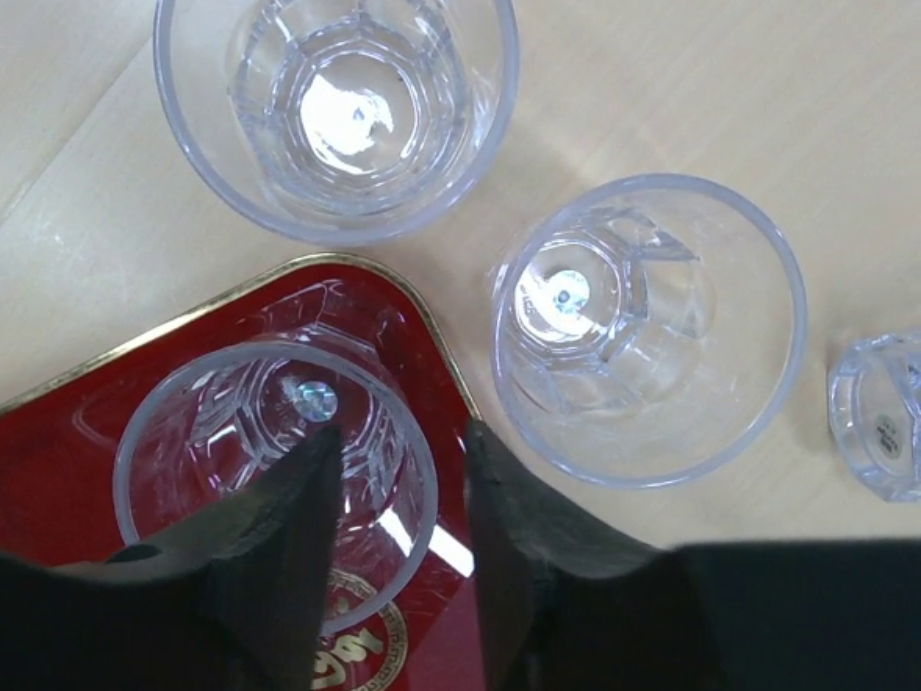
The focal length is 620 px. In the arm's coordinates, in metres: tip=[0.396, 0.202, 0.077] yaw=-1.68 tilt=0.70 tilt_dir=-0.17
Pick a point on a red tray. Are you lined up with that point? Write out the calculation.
Red tray: pixel (16, 480)
Going straight down, the gripper lands at: (400, 400)
Offset right in the image ≈ -0.120 m
Offset up in the image ≈ -0.024 m
Image right, in the arm's axes = (cos(yaw), sin(yaw)) = (cos(-1.68), sin(-1.68)) = (-0.109, -0.994)
Image up, in the arm's axes = (-sin(yaw), cos(yaw)) = (0.994, -0.109)
Move = offset right * image right + offset up * image up = -0.120 * (-0.109, -0.994) + (-0.024) * (0.994, -0.109) = (-0.011, 0.122) m
Target = tip + move = (0.396, 0.202) + (-0.011, 0.122) = (0.385, 0.324) m
Distance to move = sqrt((-0.011)^2 + 0.122^2) = 0.122 m
Lined up (within 0.02 m)? 0.122 >= 0.02, so no
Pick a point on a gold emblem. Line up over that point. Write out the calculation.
Gold emblem: pixel (360, 660)
Going straight down, the gripper lands at: (400, 400)
Offset right in the image ≈ -0.016 m
Offset up in the image ≈ -0.096 m
Image right, in the arm's axes = (cos(yaw), sin(yaw)) = (cos(-1.68), sin(-1.68)) = (-0.109, -0.994)
Image up, in the arm's axes = (-sin(yaw), cos(yaw)) = (0.994, -0.109)
Move = offset right * image right + offset up * image up = -0.016 * (-0.109, -0.994) + (-0.096) * (0.994, -0.109) = (-0.094, 0.026) m
Target = tip + move = (0.396, 0.202) + (-0.094, 0.026) = (0.302, 0.228) m
Distance to move = sqrt((-0.094)^2 + 0.026^2) = 0.098 m
Lined up to begin with (within 0.02 m)? 0.098 >= 0.02, so no
